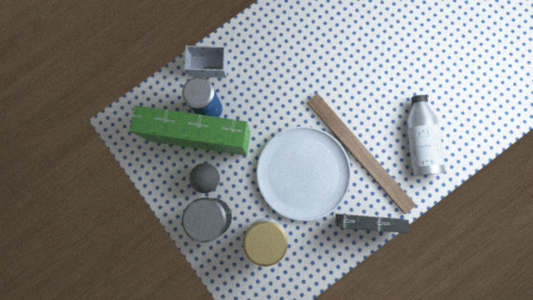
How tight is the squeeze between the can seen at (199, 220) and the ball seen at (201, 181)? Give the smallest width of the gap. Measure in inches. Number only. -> 0.4
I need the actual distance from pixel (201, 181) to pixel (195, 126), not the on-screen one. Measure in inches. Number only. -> 4.3
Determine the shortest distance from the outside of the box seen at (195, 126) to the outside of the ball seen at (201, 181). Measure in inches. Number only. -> 1.1
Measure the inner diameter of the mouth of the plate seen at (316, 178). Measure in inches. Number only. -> 6.8
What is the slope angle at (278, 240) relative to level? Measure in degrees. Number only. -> 0
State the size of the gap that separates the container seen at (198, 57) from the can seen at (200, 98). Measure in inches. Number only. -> 1.5
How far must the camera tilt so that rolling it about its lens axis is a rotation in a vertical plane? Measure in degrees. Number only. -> 83
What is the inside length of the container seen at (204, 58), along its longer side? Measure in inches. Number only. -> 2.8
